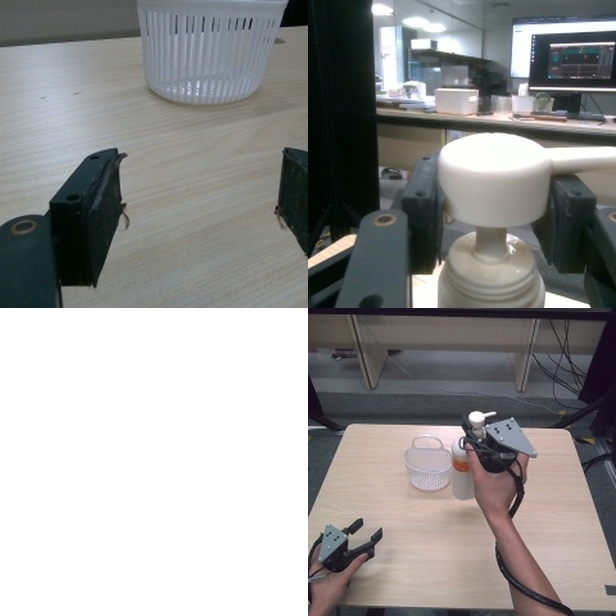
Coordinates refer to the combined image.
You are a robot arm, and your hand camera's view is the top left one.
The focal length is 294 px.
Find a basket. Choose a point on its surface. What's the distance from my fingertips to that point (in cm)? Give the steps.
Where the fingertips would meet: pixel (202, 167), depth ~ 11.4 cm
Basket: pixel (211, 46), depth ~ 26.1 cm
Ahead = object depth - fingertip depth = 26.1 - 11.4 = 14.7 cm
Right of the fingertips ~ 2.1 cm
Down from the fingertips ~ -9.7 cm
Straight-line distance = sqrt(ahead**2 + right**2 + down**2) = sqrt(14.7**2 + 2.1**2 + (-9.7)**2) = 17.7 cm
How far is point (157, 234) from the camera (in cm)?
15.5
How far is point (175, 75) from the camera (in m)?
0.281
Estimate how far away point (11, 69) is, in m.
0.354
